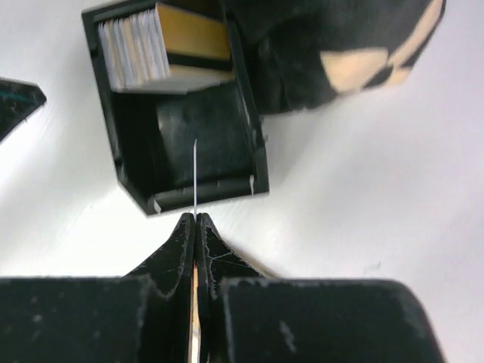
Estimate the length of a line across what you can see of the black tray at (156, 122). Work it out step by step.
True size ≈ 11.7 cm
Edge pixels: (104, 116), (249, 84)
Apparent size = sqrt((249 - 104)^2 + (116 - 84)^2) = 148 px
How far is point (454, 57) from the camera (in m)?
0.295
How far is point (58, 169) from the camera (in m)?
0.357
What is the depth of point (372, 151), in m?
0.312
